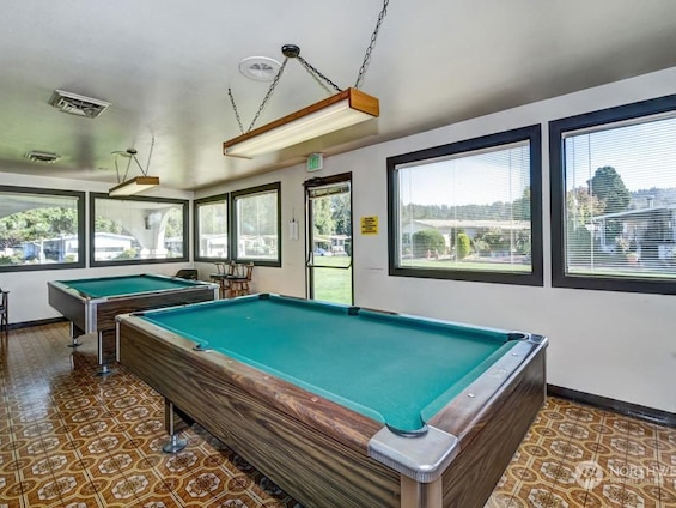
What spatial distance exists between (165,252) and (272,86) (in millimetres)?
5563

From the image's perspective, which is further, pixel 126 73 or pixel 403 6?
pixel 126 73

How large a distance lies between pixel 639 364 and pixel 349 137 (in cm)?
321

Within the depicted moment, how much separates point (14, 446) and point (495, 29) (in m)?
3.87

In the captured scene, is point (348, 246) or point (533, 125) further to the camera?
point (348, 246)

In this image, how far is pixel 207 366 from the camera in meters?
1.46

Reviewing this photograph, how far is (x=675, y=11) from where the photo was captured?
184 cm

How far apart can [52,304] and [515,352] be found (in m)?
5.19

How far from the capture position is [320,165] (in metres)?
4.73

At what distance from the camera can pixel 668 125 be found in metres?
2.57

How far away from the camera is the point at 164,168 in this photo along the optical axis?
522 cm

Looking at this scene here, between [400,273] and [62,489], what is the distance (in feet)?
10.6

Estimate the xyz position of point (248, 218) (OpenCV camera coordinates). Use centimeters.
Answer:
(-161, -63, 633)

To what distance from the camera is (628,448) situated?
7.41 ft

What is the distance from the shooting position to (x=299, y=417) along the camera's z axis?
1046mm

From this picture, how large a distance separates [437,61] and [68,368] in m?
4.45

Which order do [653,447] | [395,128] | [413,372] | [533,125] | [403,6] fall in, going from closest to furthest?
[413,372] → [403,6] → [653,447] → [533,125] → [395,128]

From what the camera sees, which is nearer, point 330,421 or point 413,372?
point 330,421

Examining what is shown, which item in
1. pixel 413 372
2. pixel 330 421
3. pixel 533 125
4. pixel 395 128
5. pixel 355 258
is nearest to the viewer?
pixel 330 421

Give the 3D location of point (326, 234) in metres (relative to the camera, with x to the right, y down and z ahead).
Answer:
(-0.17, -0.28, 5.01)

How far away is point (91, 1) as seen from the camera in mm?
1653

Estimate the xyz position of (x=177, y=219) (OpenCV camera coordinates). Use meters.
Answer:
(-3.33, -0.70, 7.33)

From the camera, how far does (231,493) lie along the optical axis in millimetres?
1867
